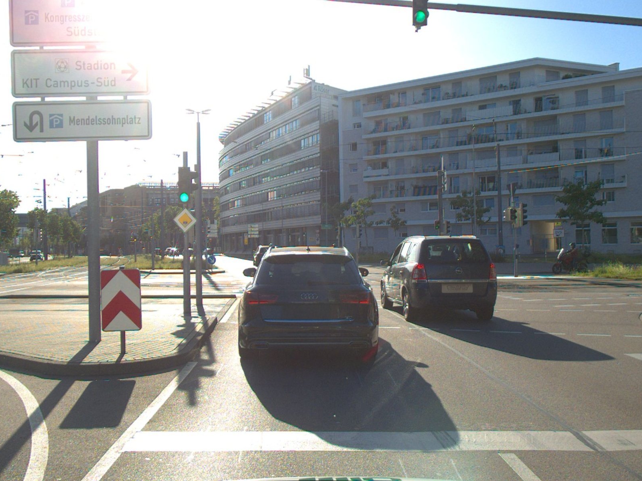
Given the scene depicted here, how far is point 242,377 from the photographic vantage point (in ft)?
24.8

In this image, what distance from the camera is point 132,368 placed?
7.80 m

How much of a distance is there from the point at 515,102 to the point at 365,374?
75541mm

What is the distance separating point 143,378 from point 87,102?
13.6 feet

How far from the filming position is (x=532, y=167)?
7576 centimetres

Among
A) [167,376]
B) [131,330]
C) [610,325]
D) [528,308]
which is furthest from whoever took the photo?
[528,308]

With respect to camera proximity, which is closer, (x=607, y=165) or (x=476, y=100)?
(x=607, y=165)

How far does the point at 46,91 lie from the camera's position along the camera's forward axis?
9300mm

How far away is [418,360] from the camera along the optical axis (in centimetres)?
838

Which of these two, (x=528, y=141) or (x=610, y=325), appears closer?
(x=610, y=325)

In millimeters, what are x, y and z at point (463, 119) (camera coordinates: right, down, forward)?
(17378, -14064, 79198)

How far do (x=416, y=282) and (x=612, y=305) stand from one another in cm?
592

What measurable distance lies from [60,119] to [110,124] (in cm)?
72

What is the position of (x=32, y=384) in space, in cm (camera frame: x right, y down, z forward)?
(-317, 151, 710)

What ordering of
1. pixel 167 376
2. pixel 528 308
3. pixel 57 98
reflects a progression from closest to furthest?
pixel 167 376 < pixel 57 98 < pixel 528 308

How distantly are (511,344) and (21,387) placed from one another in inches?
262

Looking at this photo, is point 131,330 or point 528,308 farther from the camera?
point 528,308

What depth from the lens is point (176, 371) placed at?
310 inches

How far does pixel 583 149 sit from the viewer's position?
7186cm

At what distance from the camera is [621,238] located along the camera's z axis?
69908mm

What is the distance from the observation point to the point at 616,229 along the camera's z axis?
70129 mm

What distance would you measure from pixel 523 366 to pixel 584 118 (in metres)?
70.4

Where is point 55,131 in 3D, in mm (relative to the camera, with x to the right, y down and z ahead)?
(-3825, -1497, 9309)
